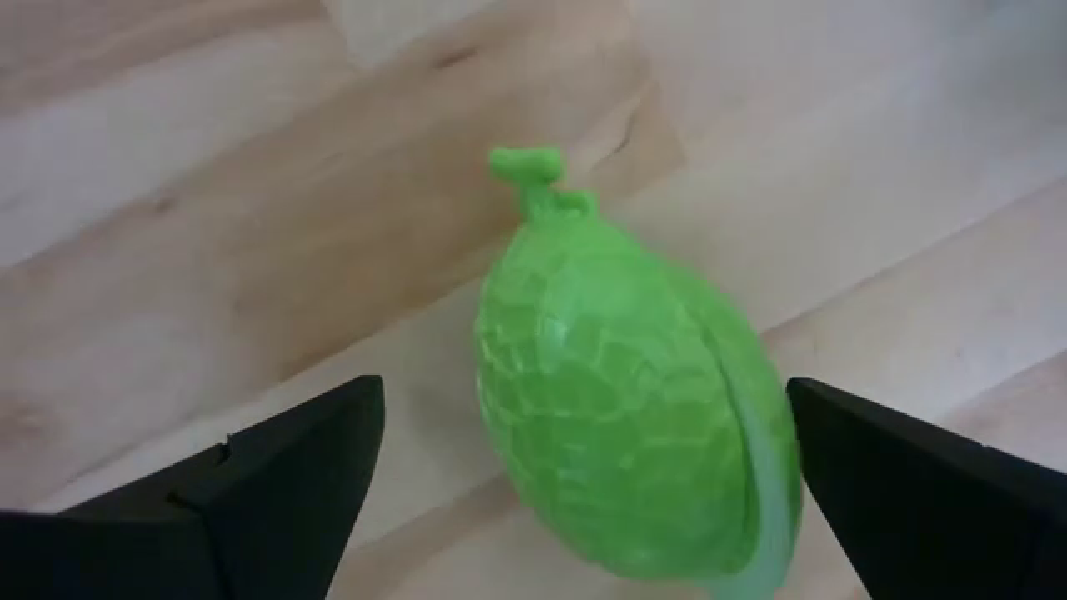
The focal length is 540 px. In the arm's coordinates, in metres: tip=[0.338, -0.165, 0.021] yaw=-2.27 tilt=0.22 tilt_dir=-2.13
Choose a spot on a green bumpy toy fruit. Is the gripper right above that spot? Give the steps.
Green bumpy toy fruit: at (636, 407)
Spot straight below the gripper: (588, 400)
Offset right in the picture ~ 0.001 m
Offset up in the picture ~ 0.011 m
Picture right, in the arm's axes = (cos(yaw), sin(yaw)) = (cos(-2.27), sin(-2.27)) = (-0.644, -0.765)
Picture up, in the arm's axes = (-sin(yaw), cos(yaw)) = (0.765, -0.644)
Move = offset right * picture right + offset up * picture up = 0.001 * (-0.644, -0.765) + 0.011 * (0.765, -0.644) = (0.008, -0.008) m
Target = tip + move = (0.338, -0.165) + (0.008, -0.008) = (0.346, -0.173) m
Distance to move = sqrt(0.008**2 + (-0.008)**2) = 0.011 m
Lined up (within 0.02 m)? 0.011 < 0.02, so yes
